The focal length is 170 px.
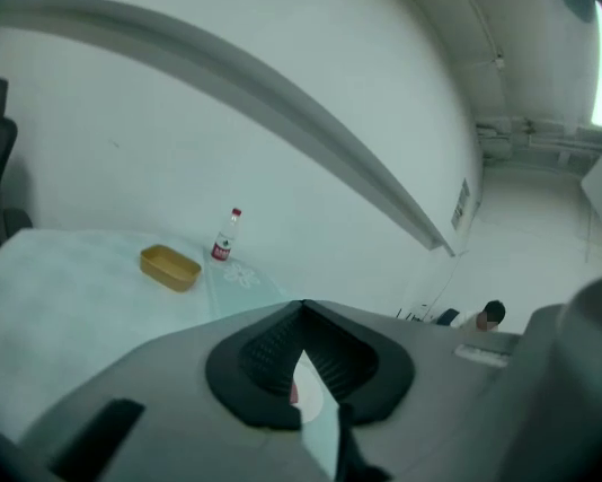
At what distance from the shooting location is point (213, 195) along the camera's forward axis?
0.659m

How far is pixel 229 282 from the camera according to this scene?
22.05 inches

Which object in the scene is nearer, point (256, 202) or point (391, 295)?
point (256, 202)

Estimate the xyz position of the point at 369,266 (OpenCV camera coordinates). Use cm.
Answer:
(53.7, 21.1, 130.3)

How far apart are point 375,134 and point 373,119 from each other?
3.17 inches

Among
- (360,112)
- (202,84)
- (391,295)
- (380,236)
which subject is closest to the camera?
(202,84)

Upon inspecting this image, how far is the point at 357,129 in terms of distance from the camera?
665 mm

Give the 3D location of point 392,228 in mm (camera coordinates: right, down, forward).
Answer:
(742, -89, 1283)

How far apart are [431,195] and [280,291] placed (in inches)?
52.03

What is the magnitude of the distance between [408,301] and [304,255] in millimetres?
1853

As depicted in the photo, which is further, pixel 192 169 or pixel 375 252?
pixel 375 252

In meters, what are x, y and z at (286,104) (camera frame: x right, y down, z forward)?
(-0.062, -0.620, 0.631)

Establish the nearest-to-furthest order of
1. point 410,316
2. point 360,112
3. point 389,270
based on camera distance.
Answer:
point 360,112 → point 389,270 → point 410,316

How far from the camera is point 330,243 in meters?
1.035

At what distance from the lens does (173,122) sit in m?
0.477

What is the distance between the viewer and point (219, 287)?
19.88 inches

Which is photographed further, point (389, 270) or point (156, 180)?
point (389, 270)

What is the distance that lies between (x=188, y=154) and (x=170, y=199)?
20.2 centimetres

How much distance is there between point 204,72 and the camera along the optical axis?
440mm

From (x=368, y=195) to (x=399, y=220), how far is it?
47.3 cm

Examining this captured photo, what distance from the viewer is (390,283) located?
5.172ft

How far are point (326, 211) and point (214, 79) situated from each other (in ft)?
2.768

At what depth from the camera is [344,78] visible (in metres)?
0.545
